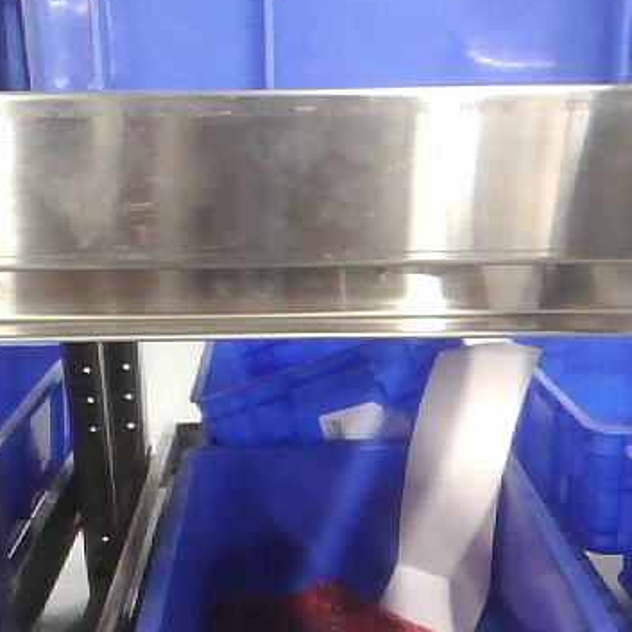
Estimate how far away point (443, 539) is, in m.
0.944
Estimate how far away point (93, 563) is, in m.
1.393
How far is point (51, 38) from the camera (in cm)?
34.8
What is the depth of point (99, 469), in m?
1.330
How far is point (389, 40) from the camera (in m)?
0.347
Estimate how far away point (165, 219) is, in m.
0.351
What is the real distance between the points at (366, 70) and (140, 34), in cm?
9.0
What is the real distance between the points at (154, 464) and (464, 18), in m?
1.051
